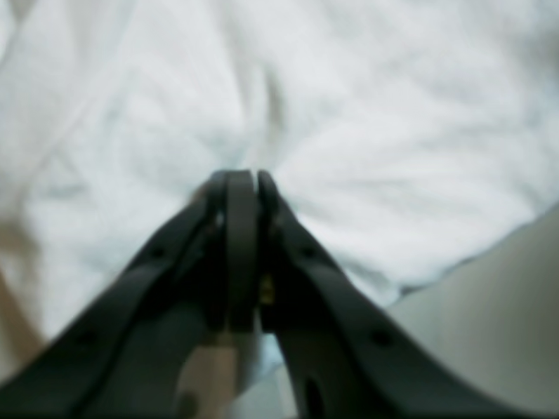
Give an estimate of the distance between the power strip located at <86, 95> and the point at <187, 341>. no power strip in this image
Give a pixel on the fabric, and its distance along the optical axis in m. <273, 99>, 0.137 m
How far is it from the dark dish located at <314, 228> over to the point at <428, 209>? no dark dish in view
